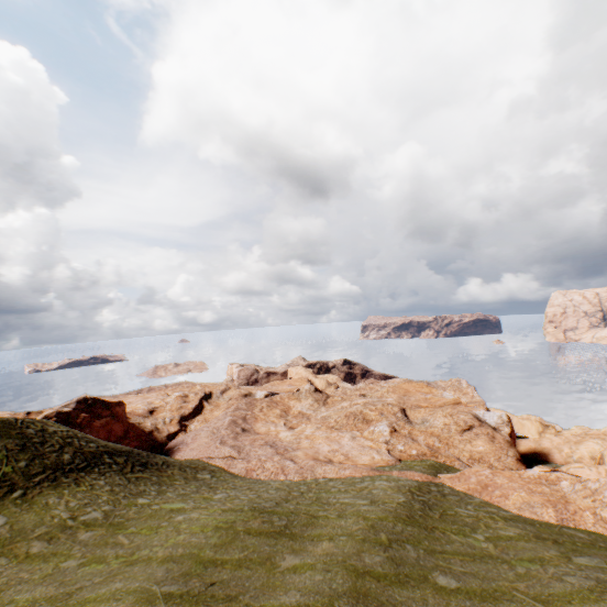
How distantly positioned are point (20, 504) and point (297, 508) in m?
14.6

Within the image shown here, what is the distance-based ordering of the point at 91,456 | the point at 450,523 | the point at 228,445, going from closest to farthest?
the point at 450,523 → the point at 91,456 → the point at 228,445

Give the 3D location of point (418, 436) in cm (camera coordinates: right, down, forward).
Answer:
(1330, 1559, 3980)

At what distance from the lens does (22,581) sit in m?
13.9

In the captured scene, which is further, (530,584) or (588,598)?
(530,584)

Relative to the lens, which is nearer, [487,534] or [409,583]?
[409,583]

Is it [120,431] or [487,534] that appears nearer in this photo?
[487,534]

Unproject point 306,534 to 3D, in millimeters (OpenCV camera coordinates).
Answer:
(189, 10888, 16427)

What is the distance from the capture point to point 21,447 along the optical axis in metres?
23.3

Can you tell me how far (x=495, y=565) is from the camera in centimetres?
1388

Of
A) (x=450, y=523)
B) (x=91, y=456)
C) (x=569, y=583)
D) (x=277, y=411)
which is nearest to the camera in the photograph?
(x=569, y=583)

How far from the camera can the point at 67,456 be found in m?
24.6

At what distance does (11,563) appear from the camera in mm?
15482

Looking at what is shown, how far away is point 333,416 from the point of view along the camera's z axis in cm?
5082

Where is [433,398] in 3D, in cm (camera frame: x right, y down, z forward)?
(2109, 1582, 5551)

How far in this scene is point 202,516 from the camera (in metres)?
19.3

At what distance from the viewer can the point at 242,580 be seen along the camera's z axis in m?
12.5

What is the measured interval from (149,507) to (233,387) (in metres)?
55.1

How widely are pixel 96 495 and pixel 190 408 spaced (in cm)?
4231

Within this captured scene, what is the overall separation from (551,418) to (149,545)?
272 ft

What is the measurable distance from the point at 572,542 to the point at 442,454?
20.0 m

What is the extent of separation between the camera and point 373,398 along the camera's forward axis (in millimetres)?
57672

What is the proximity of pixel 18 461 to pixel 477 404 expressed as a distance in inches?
2697
